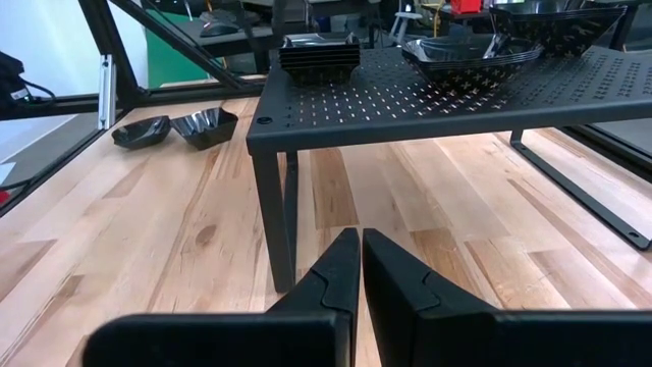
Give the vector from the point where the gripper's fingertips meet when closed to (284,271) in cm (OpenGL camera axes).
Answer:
(-4.5, -4.7, -14.3)

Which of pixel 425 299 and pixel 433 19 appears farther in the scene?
pixel 433 19

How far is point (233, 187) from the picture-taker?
0.410m

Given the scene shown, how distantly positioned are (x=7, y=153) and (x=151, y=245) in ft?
1.458

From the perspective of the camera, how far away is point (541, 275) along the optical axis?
0.263m

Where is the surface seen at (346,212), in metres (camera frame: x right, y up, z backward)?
(0.018, -0.029, -0.352)

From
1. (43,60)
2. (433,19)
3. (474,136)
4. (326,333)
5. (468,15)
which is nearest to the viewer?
(326,333)

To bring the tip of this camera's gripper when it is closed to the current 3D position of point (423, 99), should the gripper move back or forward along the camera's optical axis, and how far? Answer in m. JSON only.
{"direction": "forward", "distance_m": 0.116}

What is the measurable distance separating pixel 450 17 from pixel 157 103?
100.21 inches

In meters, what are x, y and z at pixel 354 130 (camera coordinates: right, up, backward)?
(0.014, 0.031, -0.193)

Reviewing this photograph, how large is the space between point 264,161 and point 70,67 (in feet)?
5.279

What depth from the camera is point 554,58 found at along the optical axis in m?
0.289

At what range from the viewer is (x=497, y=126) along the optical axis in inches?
7.75

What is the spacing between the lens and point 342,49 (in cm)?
26.4

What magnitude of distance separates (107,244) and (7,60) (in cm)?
65.8

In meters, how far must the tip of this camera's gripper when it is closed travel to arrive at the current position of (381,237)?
0.013

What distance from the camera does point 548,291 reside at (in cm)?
25.0

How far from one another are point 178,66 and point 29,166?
1350 mm

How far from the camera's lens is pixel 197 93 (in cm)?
72.3

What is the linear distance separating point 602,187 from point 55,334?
1.716 ft

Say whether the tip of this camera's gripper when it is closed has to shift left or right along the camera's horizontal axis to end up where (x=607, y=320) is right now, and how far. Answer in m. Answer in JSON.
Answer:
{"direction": "right", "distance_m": 0.019}

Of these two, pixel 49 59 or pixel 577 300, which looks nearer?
pixel 577 300

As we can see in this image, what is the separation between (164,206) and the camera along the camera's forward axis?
1.262 feet

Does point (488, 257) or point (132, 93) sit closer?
point (488, 257)

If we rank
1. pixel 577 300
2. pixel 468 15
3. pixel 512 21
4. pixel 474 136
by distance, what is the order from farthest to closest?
pixel 468 15
pixel 474 136
pixel 512 21
pixel 577 300

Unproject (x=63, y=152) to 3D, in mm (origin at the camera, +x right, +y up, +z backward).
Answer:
(-436, 53, -536)

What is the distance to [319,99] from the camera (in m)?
0.240
